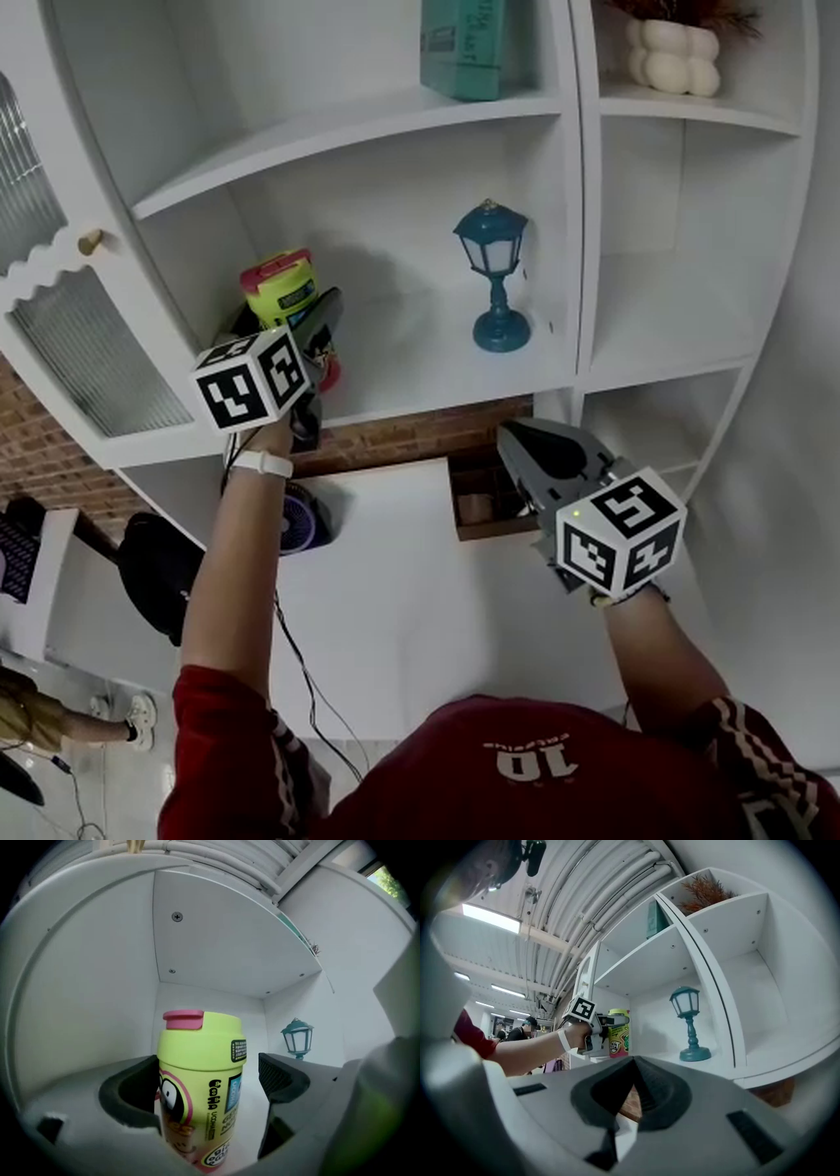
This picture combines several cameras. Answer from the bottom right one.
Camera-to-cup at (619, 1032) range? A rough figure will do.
It's 34 centimetres away.
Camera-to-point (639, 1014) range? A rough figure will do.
It's 52 centimetres away.
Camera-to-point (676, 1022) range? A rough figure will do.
It's 38 centimetres away.
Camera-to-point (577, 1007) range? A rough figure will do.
It's 25 centimetres away.
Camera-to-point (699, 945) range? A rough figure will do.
It's 15 centimetres away.
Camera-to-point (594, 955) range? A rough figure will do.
It's 48 centimetres away.
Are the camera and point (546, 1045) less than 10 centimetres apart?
No.
